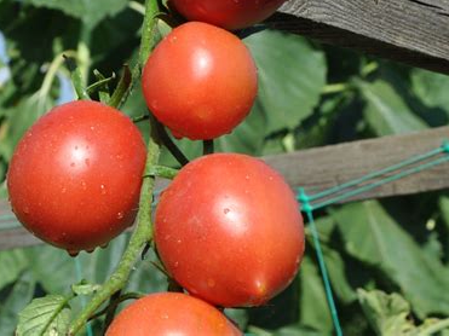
the sunlit leaf near (387, 109) distance from viewpoint ... 135.6 centimeters
measured depth of pixel (239, 215) ... 68.4 centimeters
nearest to cam (pixel (209, 81)|pixel (347, 179)) ... Pixel (209, 81)
pixel (285, 265) depth from viewpoint ... 68.7 centimeters
true distance the sunlit leaf near (387, 109) to pixel (239, 215) ... 69.4 centimeters
